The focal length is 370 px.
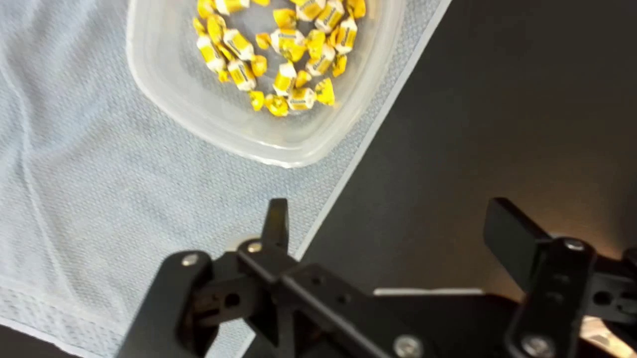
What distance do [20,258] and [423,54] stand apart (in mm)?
450

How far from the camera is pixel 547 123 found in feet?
1.087

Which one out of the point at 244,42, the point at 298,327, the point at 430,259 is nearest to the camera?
the point at 298,327

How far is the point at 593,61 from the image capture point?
0.313 meters

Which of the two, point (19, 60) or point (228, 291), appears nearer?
point (228, 291)

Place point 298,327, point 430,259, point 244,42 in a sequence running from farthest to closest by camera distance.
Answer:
point 430,259, point 244,42, point 298,327

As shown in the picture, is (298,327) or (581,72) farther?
(581,72)

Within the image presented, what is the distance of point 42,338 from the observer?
1.390 feet

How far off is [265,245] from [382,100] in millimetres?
236

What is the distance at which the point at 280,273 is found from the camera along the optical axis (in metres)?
0.096

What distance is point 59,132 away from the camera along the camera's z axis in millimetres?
331

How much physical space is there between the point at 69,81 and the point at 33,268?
21.2cm

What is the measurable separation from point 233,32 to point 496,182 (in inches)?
10.81

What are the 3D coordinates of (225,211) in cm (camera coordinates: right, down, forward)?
(-9.5, 3.2, 36.4)

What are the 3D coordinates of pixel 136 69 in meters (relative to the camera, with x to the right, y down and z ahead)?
(-0.148, -0.089, 0.293)

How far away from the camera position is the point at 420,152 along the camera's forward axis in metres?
0.341

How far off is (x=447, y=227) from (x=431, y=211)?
2.6cm

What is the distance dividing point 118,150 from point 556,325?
0.360 metres

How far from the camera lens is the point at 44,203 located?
359 millimetres

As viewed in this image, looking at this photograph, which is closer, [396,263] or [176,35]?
[176,35]

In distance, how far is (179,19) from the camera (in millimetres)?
296

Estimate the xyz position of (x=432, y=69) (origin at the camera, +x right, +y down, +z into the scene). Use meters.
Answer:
(0.097, -0.096, 0.315)

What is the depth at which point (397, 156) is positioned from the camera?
0.343 m
